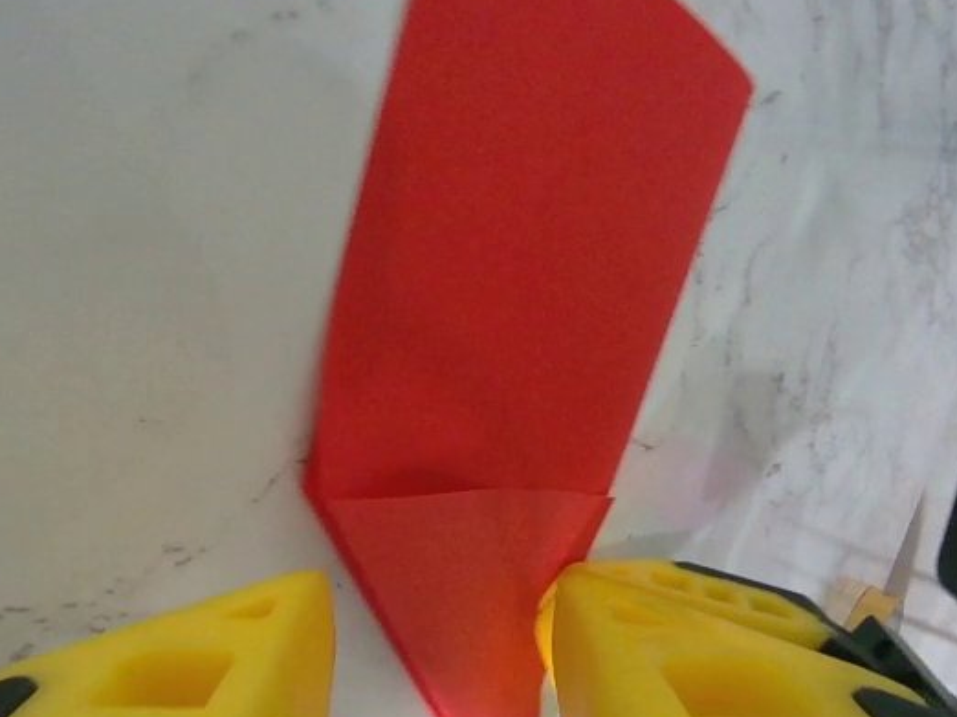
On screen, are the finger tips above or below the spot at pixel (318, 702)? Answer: above
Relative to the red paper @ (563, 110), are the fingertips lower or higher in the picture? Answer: lower
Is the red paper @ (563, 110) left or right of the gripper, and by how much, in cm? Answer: right by 2 centimetres
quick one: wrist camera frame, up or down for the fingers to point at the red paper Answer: up
